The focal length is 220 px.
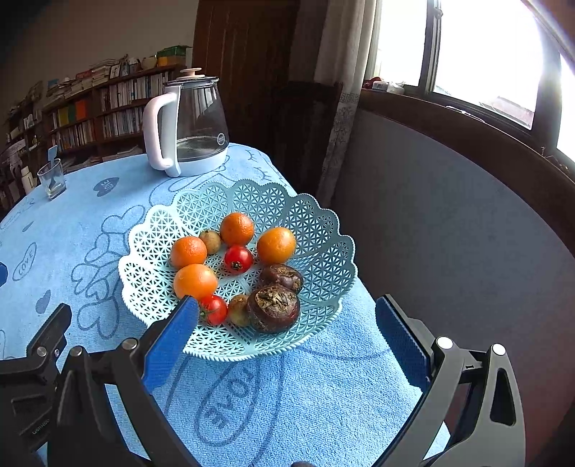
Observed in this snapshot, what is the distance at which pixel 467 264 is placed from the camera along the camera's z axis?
1.403 feet

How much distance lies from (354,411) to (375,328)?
8.5 cm

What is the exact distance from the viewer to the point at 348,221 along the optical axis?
1.091m

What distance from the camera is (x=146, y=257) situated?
0.187m

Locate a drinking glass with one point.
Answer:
(52, 178)

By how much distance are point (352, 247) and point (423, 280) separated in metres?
0.564

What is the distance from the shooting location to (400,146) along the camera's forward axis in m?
0.674

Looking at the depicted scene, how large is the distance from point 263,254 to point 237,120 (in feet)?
5.947

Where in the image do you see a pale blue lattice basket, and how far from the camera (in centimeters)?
(316, 230), 24.0 centimeters

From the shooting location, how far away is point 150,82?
1164 millimetres

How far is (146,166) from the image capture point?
0.401 m

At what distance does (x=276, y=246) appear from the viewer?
8.58 inches

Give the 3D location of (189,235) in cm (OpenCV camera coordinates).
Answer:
(-11.1, 0.0, 24.2)

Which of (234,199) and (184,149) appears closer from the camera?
(234,199)

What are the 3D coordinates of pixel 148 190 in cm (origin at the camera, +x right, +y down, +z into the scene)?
(-23.6, -7.7, 32.5)

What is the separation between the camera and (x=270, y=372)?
5.94 inches

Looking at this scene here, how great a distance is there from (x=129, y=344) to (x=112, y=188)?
0.406 meters

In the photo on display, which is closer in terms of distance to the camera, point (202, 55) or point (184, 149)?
point (184, 149)

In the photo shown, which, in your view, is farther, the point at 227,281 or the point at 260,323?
the point at 227,281

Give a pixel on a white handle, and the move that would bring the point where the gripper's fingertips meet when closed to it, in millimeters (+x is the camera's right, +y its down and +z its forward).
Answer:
(152, 130), offset (-207, -199, 141)
